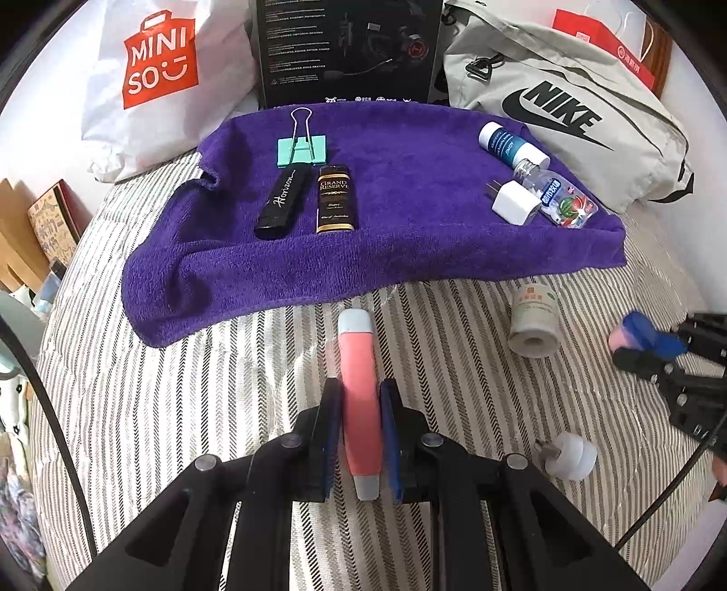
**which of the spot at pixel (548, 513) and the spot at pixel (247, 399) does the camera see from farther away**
The more distant is the spot at pixel (247, 399).

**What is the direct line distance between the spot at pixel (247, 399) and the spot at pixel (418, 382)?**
Around 8.3 centimetres.

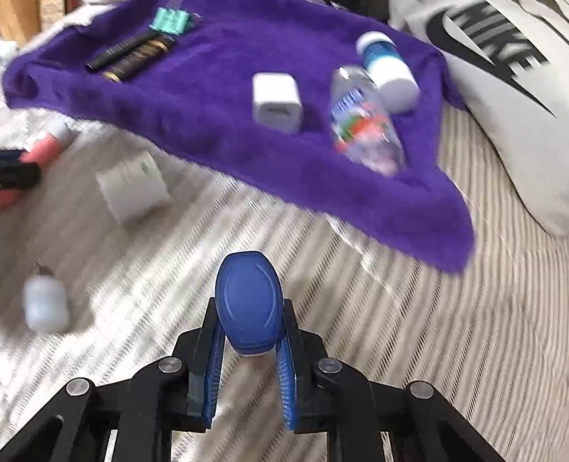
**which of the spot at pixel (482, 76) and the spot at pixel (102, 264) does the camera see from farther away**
The more distant is the spot at pixel (482, 76).

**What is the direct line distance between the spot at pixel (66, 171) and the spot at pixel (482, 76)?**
Around 32.2 centimetres.

